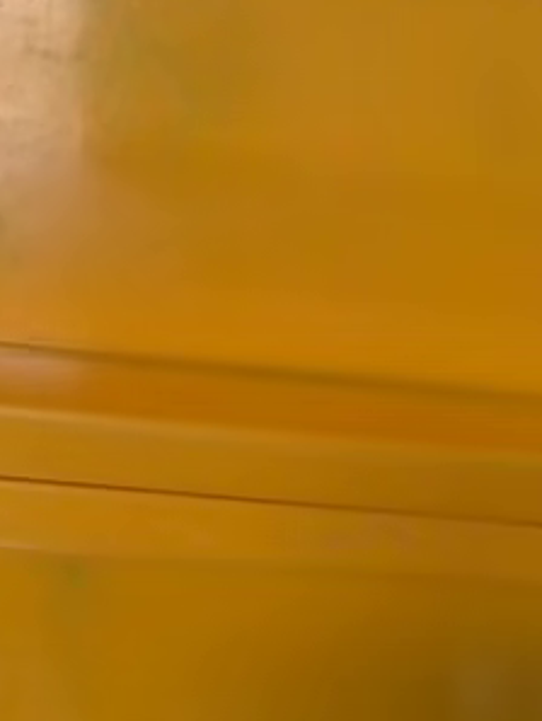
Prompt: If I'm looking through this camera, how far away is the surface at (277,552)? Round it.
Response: 0.20m

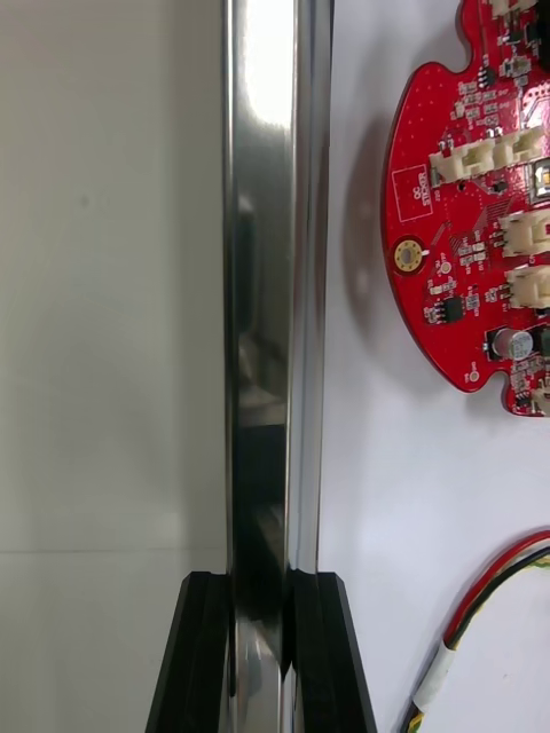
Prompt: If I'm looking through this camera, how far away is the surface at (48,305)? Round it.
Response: 0.11m

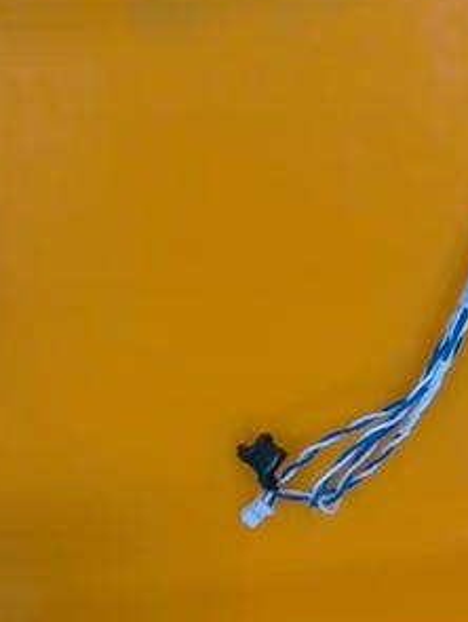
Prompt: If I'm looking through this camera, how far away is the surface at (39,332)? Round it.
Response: 0.22m

